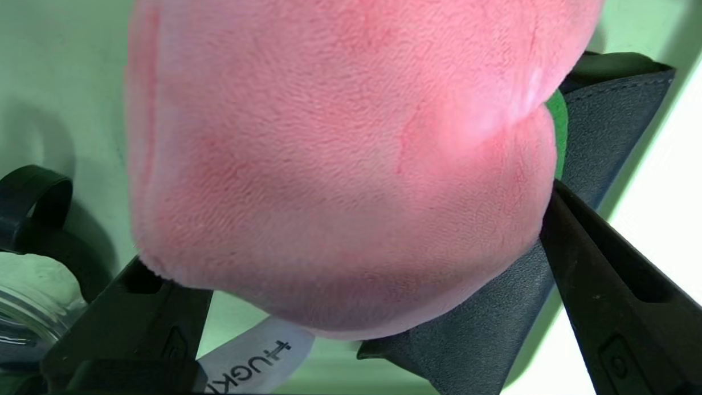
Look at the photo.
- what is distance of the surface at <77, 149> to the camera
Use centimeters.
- 13.4 cm
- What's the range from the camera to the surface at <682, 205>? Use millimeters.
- 205 mm
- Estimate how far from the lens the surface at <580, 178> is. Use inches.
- 5.4 in
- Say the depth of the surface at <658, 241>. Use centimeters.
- 21.2 cm
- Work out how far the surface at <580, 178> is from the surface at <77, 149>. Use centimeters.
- 18.6 cm
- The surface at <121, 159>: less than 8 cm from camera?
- no
